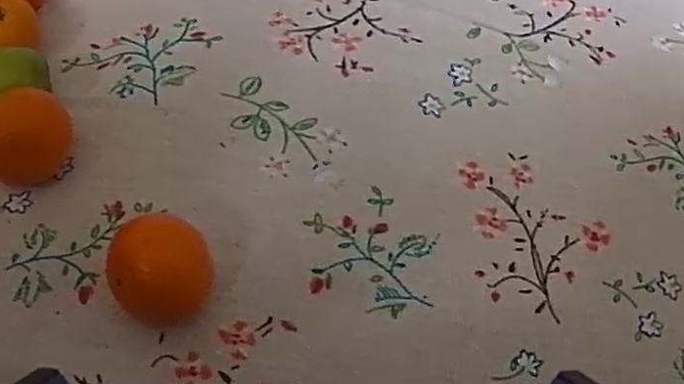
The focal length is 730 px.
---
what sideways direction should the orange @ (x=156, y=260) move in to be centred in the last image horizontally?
right
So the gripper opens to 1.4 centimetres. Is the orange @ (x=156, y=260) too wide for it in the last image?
Yes.
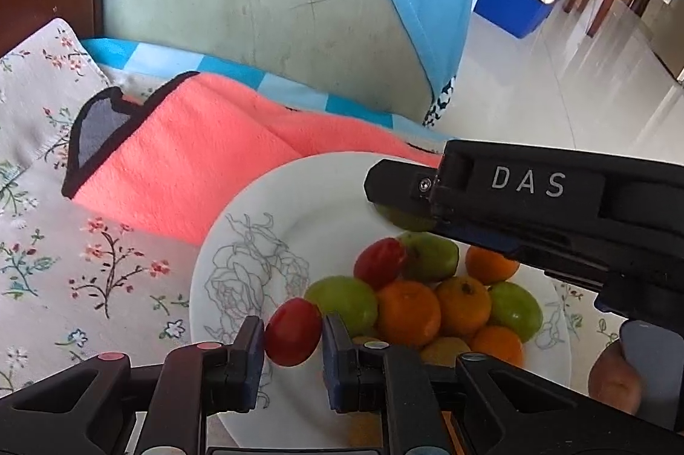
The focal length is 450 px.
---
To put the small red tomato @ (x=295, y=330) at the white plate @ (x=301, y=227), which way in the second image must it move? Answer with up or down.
up
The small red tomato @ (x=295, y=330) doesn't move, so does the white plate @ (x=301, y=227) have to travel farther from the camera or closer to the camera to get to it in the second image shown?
closer
